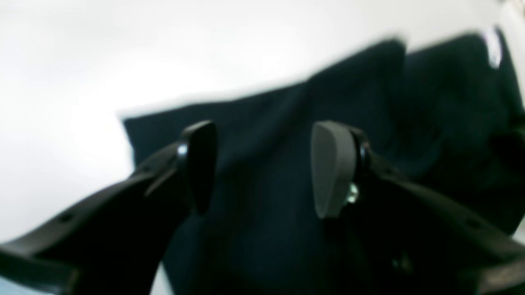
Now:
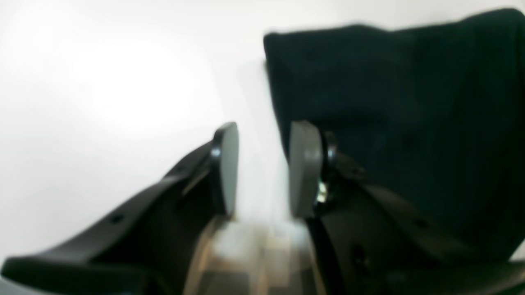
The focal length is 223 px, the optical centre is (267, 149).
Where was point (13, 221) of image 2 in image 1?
out of view
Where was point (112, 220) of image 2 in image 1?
on the gripper
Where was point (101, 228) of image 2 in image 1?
on the gripper
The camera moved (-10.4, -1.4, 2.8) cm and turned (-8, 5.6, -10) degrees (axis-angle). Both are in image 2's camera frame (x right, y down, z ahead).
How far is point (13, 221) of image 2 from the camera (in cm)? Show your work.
In image 1: out of view, so can't triangulate
Depth ≈ 9.9 cm
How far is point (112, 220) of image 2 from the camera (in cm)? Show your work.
In image 1: it moves with the camera, so can't triangulate
Depth ≈ 5.8 cm
